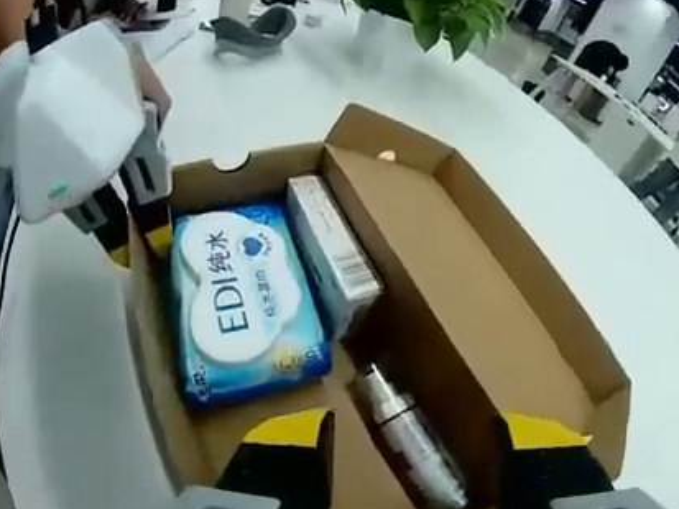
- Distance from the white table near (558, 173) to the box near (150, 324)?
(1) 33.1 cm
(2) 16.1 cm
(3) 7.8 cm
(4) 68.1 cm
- 4
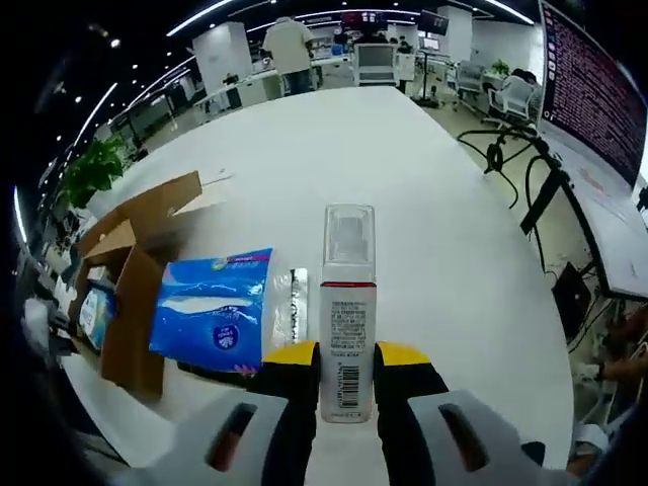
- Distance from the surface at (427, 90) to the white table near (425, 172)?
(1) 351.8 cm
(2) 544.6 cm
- 1
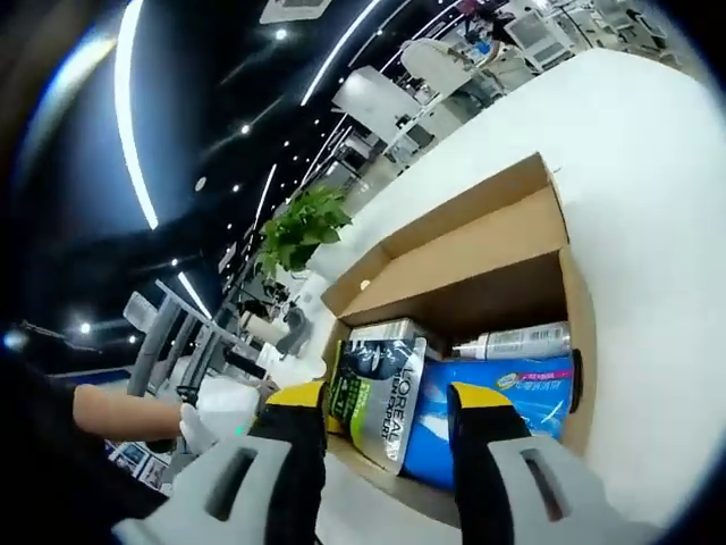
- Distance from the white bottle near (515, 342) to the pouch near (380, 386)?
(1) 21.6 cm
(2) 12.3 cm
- 2
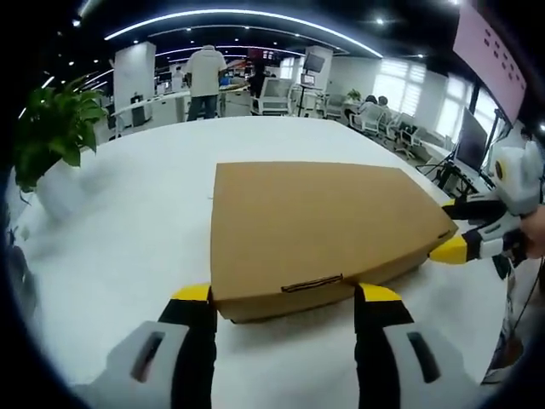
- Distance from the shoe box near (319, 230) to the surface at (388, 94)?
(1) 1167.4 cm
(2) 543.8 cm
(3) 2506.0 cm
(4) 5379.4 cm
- 2
